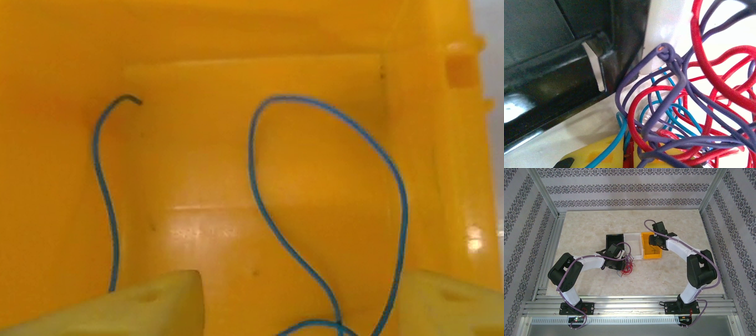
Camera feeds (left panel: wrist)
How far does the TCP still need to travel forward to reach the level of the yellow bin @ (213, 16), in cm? Approximately 6.8 cm
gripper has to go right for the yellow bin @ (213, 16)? Nope
